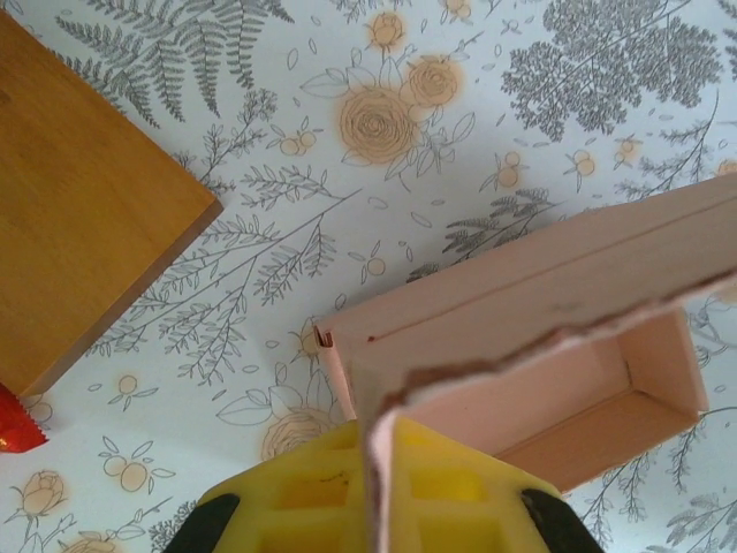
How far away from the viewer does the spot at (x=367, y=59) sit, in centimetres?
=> around 24.7 cm
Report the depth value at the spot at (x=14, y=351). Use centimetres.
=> around 19.1 cm
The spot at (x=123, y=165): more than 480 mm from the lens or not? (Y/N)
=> N
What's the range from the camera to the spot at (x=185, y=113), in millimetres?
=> around 231 mm
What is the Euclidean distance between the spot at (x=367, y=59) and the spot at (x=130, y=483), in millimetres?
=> around 246 mm
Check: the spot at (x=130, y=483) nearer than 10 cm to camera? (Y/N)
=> N
